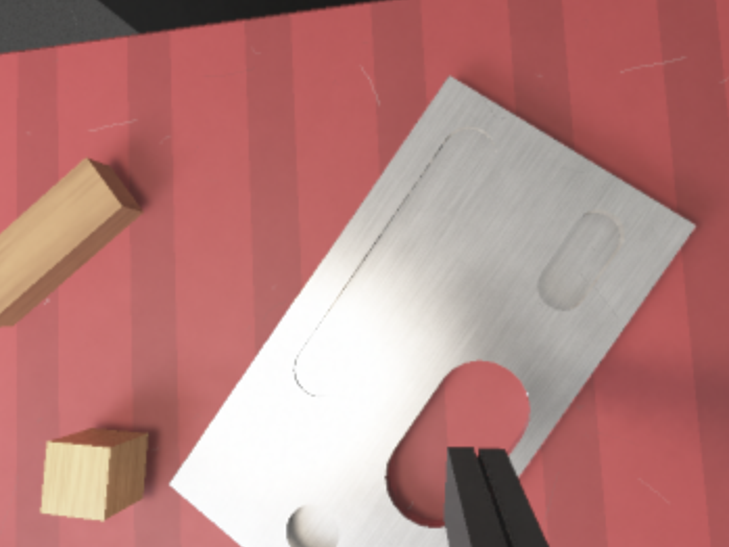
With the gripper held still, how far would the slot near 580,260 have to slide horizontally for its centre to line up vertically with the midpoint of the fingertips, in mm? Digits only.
71

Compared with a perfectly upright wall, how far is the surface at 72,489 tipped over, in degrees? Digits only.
90

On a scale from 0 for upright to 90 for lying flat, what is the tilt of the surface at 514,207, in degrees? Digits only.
90

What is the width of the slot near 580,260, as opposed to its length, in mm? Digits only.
19

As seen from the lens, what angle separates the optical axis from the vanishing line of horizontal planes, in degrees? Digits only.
79

